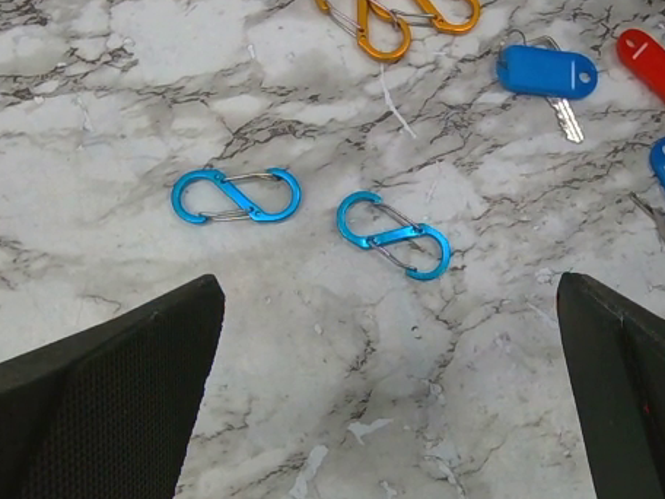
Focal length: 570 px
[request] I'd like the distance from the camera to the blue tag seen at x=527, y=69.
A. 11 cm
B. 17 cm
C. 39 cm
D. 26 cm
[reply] D
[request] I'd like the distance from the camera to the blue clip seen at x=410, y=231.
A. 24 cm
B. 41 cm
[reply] A
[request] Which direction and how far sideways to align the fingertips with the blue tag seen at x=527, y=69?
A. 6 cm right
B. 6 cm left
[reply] A
